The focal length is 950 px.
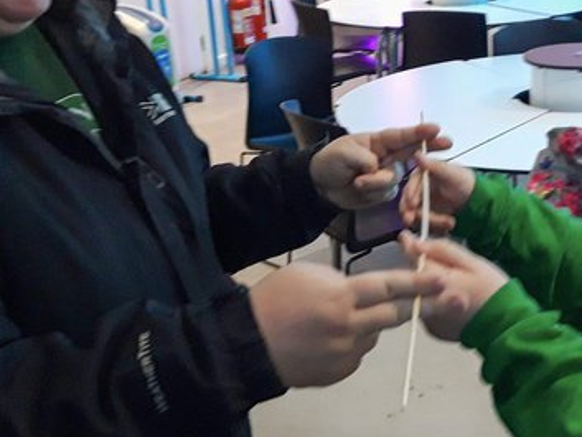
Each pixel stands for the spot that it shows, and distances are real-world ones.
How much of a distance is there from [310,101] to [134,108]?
117 inches

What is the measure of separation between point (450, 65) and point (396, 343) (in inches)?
74.5

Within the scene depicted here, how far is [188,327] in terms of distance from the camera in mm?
852

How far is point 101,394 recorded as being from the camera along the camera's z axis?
0.84 m

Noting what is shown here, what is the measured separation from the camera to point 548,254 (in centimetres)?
114

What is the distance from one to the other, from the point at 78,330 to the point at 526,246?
1.75 ft

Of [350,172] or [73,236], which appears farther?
[350,172]

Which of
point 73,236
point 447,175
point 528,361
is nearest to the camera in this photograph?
point 528,361

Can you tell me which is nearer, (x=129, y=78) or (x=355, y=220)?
(x=129, y=78)

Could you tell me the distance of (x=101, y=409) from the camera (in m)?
0.83

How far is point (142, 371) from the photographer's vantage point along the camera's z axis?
0.84m

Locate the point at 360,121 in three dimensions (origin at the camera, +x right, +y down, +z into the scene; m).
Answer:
(0.22, -0.31, 2.99)

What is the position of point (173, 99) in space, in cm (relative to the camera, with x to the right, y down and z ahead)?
(-16, -17, 134)

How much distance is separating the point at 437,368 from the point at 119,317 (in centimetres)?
121

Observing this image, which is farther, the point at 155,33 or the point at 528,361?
the point at 155,33

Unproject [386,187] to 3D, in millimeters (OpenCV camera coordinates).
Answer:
(134, -44, 1319)

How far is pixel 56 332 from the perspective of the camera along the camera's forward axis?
937 millimetres

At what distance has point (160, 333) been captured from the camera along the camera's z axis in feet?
2.80

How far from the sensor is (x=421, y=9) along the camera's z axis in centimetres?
481

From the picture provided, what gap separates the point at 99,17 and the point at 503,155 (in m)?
1.51

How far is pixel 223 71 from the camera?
7782mm

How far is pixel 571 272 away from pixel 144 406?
1.86ft

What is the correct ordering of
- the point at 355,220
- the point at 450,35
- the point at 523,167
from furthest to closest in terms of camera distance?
the point at 450,35
the point at 355,220
the point at 523,167
